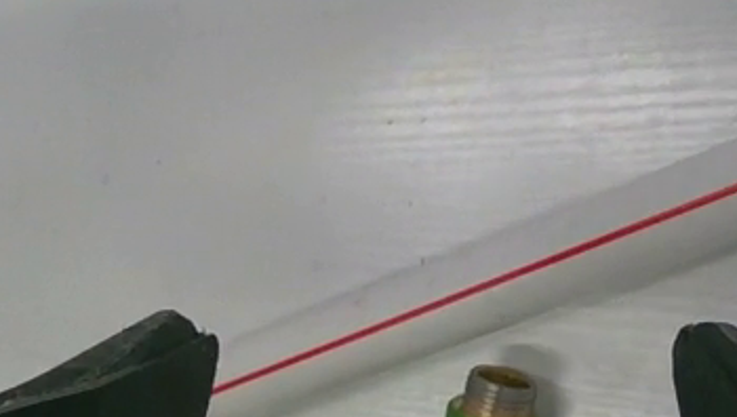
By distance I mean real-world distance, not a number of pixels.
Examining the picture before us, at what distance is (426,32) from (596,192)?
0.241 ft

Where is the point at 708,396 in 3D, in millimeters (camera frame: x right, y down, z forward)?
(49, 27, 125)

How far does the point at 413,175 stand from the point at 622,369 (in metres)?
0.086

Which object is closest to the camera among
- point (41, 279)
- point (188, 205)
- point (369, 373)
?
point (369, 373)

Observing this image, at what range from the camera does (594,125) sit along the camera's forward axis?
0.258 m

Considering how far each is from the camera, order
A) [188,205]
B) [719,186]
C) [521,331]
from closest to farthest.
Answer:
[719,186] → [521,331] → [188,205]

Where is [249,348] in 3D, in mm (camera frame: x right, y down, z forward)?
(-39, 47, 310)

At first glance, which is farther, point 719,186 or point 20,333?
point 20,333

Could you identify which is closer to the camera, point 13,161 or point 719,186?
point 719,186

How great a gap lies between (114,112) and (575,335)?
0.184m

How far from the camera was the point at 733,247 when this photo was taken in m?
0.240

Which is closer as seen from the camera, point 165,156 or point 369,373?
point 369,373

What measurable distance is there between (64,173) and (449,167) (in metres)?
0.155

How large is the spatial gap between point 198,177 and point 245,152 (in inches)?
0.83

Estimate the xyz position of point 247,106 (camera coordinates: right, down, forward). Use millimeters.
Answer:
(-40, -34, 312)

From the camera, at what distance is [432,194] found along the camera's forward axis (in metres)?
0.281

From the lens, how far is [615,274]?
0.835 ft

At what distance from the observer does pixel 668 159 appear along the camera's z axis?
249mm

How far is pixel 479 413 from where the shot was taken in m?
0.252

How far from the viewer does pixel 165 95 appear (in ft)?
1.075

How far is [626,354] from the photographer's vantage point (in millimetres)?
255

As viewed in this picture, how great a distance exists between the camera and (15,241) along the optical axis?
1.184 ft
